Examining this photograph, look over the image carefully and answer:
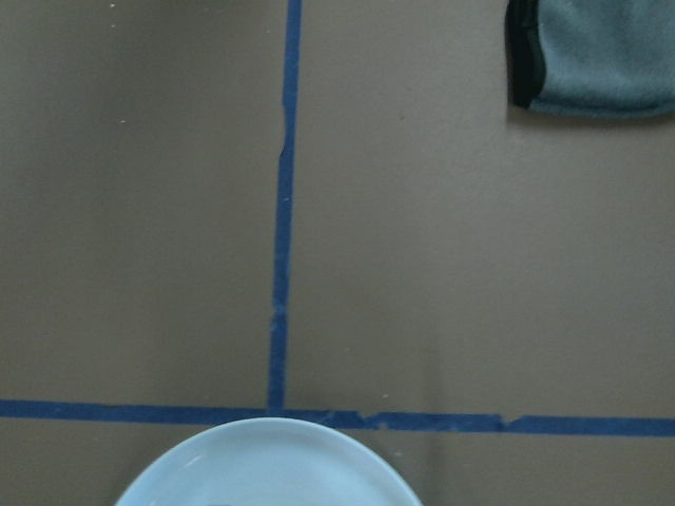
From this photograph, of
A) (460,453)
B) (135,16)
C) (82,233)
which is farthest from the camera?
(135,16)

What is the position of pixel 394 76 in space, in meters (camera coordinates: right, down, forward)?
(0.038, -0.118, 0.328)

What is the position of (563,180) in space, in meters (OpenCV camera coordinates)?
(0.143, -0.045, 0.310)

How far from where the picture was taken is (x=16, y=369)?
0.970 feet

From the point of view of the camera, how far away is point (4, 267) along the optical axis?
308 mm

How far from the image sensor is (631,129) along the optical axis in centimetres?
31.7

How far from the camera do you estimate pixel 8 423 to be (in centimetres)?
28.9

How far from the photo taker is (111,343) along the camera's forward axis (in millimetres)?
298

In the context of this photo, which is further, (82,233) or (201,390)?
(82,233)

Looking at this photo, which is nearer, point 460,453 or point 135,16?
point 460,453

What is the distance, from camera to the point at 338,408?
28.7cm

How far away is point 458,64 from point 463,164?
7.2cm

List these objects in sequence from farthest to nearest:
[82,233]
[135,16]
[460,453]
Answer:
[135,16] > [82,233] > [460,453]

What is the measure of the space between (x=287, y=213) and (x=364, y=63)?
11.6 cm

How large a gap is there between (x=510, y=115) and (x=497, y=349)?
0.152 meters

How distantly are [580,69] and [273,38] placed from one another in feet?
0.673

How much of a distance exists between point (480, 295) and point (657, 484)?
5.62 inches

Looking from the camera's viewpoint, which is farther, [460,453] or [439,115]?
[439,115]

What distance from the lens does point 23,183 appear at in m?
0.319

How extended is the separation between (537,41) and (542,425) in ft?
0.797

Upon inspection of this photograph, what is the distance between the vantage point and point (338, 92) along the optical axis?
1.073ft

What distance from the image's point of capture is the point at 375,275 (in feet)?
0.990

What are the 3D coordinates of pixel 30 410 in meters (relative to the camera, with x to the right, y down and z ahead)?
(-0.184, 0.095, 0.290)
